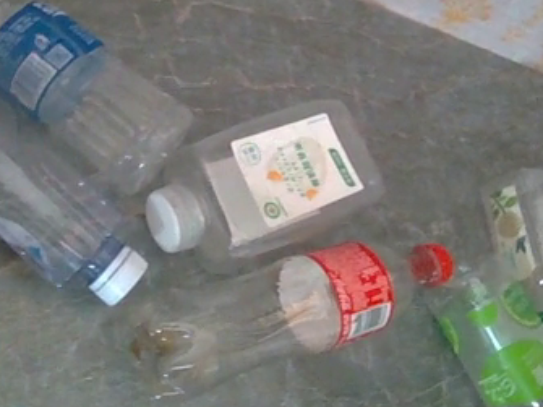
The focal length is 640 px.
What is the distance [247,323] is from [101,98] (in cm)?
15.1

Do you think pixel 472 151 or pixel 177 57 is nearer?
pixel 177 57

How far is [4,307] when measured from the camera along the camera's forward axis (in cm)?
35.4

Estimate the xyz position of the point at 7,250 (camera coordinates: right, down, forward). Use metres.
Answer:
(-0.153, 0.027, 0.363)

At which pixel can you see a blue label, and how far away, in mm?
[52, 72], 346 mm

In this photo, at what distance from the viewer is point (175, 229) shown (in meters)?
0.378

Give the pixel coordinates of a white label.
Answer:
(271, 182)

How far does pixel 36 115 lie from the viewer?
357mm

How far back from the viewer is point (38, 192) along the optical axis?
1.089ft

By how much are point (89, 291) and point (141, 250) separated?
42mm

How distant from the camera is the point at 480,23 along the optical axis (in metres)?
0.637

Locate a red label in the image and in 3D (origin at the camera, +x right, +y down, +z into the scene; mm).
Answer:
[355,287], at (51, 51, 404)

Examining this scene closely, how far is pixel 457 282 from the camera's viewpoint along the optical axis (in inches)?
18.87

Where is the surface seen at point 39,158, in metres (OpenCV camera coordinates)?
(-0.126, -0.024, 0.337)

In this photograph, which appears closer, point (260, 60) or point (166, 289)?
point (166, 289)

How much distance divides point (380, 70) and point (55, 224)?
34.8cm

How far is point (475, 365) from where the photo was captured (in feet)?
1.597

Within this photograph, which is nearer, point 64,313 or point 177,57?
point 64,313

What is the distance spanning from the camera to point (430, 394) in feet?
1.598

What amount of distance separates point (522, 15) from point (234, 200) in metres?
0.402
